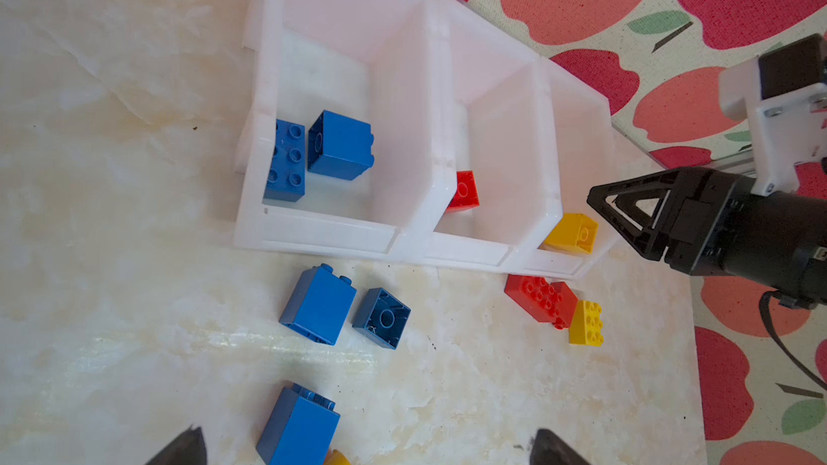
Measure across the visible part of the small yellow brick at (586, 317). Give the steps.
Actual span ≈ 4.6 cm
Opposite edges: (586, 301), (586, 344)
Span in the image = 344 − 301 = 43 px
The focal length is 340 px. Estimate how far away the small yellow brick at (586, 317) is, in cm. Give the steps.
Depth = focal length × actual span ÷ span in the image = 340 × 4.6 ÷ 43 = 36.4 cm
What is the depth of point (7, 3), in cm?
18.1
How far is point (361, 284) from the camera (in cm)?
26.6
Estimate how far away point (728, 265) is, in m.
0.197
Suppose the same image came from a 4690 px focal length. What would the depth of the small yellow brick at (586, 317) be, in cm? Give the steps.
Depth = focal length × actual span ÷ span in the image = 4690 × 4.6 ÷ 43 = 501.7 cm
